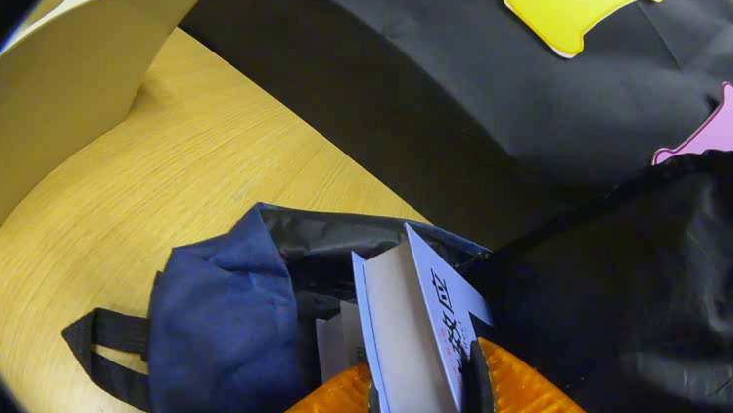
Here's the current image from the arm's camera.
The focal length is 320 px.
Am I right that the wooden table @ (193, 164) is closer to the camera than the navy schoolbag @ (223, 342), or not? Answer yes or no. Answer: no
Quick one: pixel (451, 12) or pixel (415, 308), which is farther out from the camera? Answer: pixel (451, 12)
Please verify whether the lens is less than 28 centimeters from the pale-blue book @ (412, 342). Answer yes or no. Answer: yes
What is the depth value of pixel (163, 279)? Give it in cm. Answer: 15.5 centimeters
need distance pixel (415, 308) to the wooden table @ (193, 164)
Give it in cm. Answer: 24.9 centimeters
